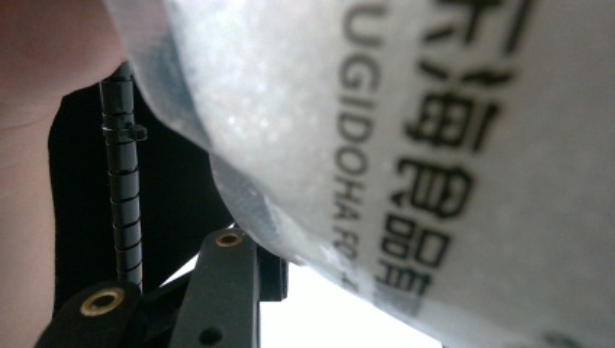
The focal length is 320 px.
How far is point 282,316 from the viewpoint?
309 mm
